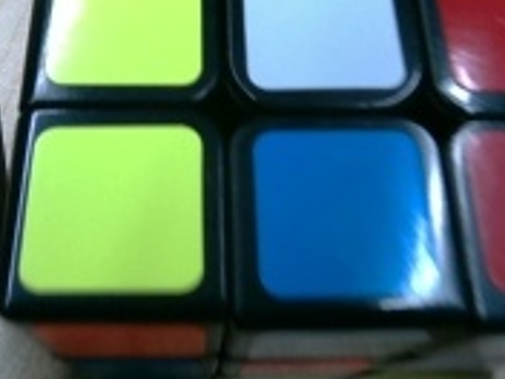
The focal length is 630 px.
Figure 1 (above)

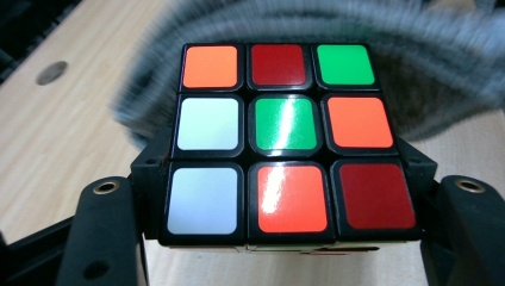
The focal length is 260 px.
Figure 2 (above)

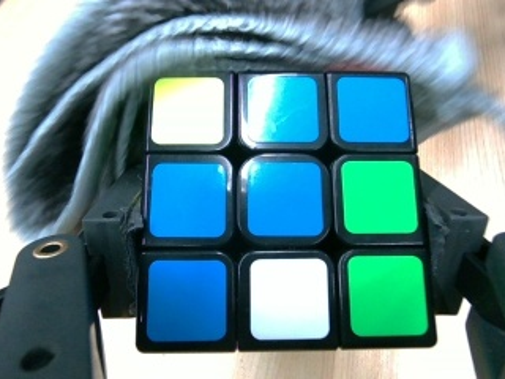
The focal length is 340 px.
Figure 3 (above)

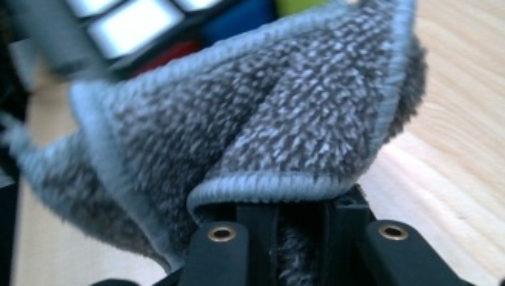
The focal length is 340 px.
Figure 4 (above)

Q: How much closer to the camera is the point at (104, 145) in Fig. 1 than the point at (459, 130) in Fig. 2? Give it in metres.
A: 0.127
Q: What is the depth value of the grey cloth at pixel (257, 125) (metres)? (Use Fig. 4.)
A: 0.077
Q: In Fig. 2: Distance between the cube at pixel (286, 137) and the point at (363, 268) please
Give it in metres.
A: 0.127
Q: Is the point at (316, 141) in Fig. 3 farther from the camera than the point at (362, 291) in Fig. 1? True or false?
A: true
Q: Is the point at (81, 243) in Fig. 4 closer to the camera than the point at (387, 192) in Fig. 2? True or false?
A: false
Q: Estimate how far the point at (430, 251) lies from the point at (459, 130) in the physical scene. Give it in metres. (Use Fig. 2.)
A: 0.164
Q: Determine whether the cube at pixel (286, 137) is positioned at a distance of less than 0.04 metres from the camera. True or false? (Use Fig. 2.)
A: false
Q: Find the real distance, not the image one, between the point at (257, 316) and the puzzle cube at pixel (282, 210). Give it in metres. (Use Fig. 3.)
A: 0.024
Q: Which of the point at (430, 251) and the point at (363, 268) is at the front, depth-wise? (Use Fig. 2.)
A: point at (430, 251)
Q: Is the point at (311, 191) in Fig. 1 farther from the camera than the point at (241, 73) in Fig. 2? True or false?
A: false
